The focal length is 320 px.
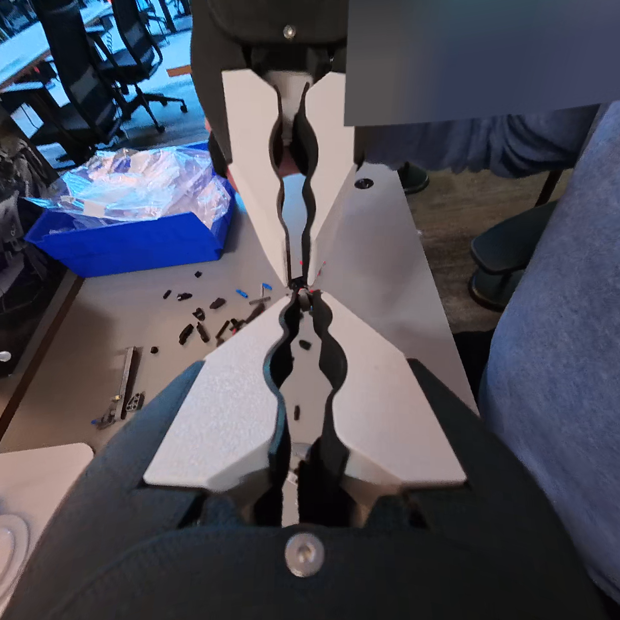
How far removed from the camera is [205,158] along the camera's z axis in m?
0.570

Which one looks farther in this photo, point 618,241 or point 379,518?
point 618,241

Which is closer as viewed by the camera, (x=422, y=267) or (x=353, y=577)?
(x=353, y=577)

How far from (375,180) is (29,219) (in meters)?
0.599

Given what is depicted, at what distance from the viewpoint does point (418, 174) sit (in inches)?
70.92

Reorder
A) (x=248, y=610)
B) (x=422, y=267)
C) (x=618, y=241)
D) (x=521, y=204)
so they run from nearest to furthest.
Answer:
(x=248, y=610) → (x=618, y=241) → (x=422, y=267) → (x=521, y=204)

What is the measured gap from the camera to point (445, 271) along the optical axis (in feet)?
4.728

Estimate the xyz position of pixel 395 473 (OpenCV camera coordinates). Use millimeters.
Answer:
(17, 33, 62)

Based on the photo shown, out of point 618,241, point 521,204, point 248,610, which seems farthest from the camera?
point 521,204

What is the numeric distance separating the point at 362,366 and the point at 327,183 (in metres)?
0.106

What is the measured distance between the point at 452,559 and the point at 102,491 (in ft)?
0.204

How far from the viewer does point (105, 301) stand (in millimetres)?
535

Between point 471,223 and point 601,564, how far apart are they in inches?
62.88

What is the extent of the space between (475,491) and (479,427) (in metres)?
0.017

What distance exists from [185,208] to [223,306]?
171 mm

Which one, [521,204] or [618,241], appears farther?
[521,204]

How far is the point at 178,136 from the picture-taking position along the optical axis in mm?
2820

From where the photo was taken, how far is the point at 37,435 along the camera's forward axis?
0.397m

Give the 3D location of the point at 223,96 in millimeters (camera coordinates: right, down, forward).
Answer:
(-40, -98, 156)

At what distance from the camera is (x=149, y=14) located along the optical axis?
187.26 inches

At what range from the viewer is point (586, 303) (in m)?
0.253

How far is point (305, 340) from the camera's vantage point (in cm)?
41.9

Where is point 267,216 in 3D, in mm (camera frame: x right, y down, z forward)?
(-21, -45, 159)
